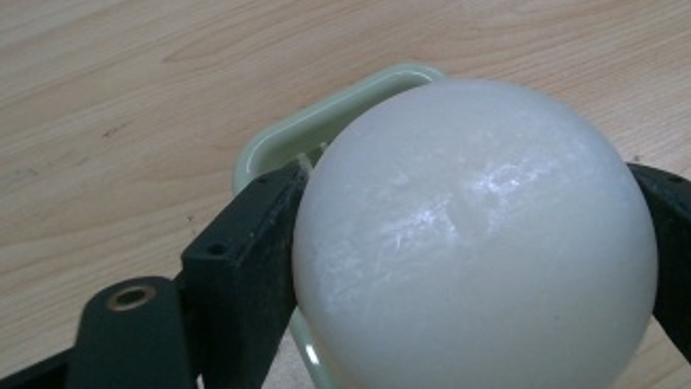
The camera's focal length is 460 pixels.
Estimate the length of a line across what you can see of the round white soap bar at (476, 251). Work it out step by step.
True size ≈ 6.1 cm
Endpoints: (294, 251), (655, 251)
Size in pixels = 655 − 294 = 361 px
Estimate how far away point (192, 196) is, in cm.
18.3
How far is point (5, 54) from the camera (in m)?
0.215
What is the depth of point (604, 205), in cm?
7.5
